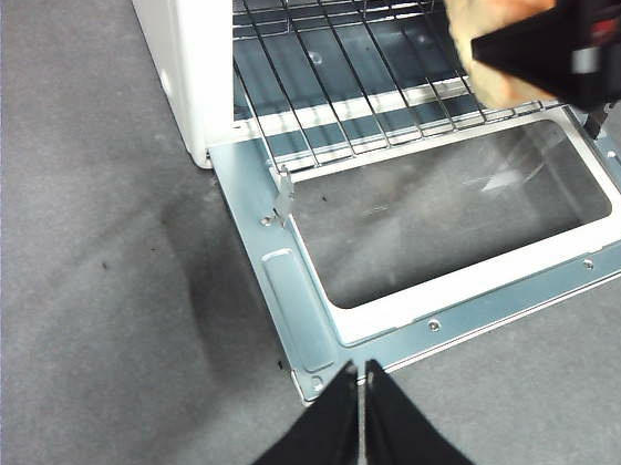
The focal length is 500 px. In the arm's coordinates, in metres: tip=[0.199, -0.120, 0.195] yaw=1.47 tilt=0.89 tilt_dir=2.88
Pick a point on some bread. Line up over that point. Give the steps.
Bread: pixel (487, 17)
Spot straight below the gripper: (301, 455)
Gap right in the image: about 0.074 m
Gap up in the image: about 0.199 m
Image right, in the arm's axes = (cos(yaw), sin(yaw)) = (cos(1.47), sin(1.47)) = (0.101, 0.995)
Image up, in the arm's axes = (-sin(yaw), cos(yaw)) = (-0.995, 0.101)
Move = gap right * image right + gap up * image up = 0.074 * (0.101, 0.995) + 0.199 * (-0.995, 0.101) = (-0.191, 0.094) m
Goal = tip + move = (0.199, -0.120) + (-0.191, 0.094) = (0.008, -0.026) m
Length of the move = sqrt((-0.191)^2 + 0.094^2) = 0.213 m
Lined up already (within 0.02 m)? 0.213 >= 0.02, so no
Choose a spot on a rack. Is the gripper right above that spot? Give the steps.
Rack: pixel (332, 55)
Spot straight below the gripper: (301, 455)
Gap right in the image: about 0.005 m
Gap up in the image: about 0.280 m
Image right, in the arm's axes = (cos(yaw), sin(yaw)) = (cos(1.47), sin(1.47)) = (0.101, 0.995)
Image up, in the arm's axes = (-sin(yaw), cos(yaw)) = (-0.995, 0.101)
Move = gap right * image right + gap up * image up = 0.005 * (0.101, 0.995) + 0.280 * (-0.995, 0.101) = (-0.278, 0.033) m
Goal = tip + move = (0.199, -0.120) + (-0.278, 0.033) = (-0.079, -0.087) m
Length of the move = sqrt((-0.278)^2 + 0.033^2) = 0.280 m
Lined up (within 0.02 m)? 0.280 >= 0.02, so no
